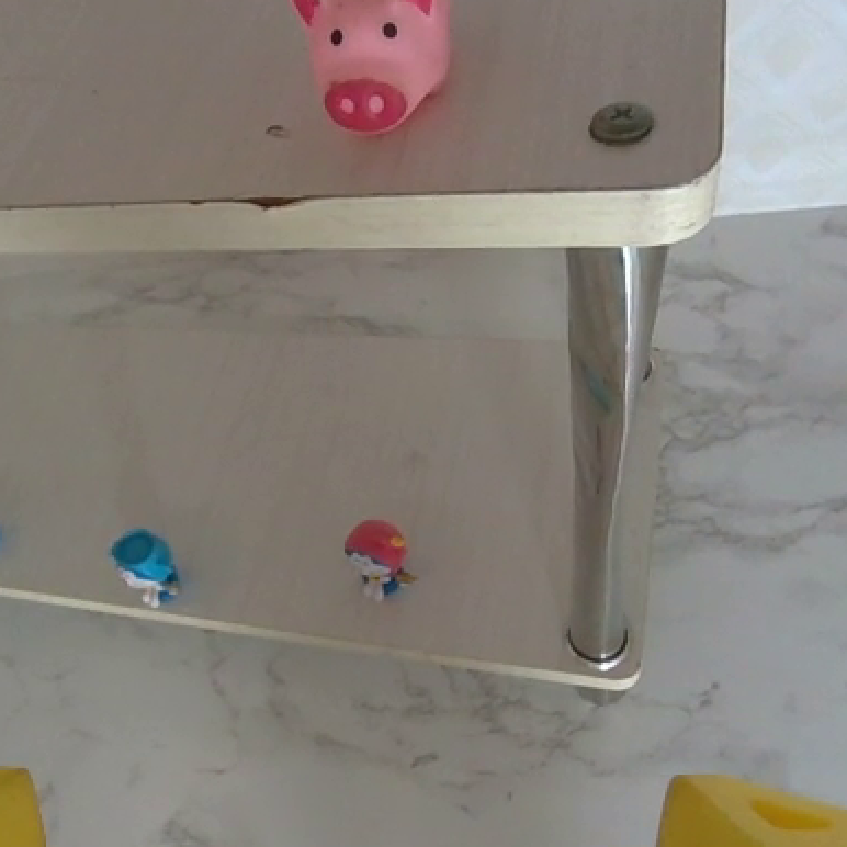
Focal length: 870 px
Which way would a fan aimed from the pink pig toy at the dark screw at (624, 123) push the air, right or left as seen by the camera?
right
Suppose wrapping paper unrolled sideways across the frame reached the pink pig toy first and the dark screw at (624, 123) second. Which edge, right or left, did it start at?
left
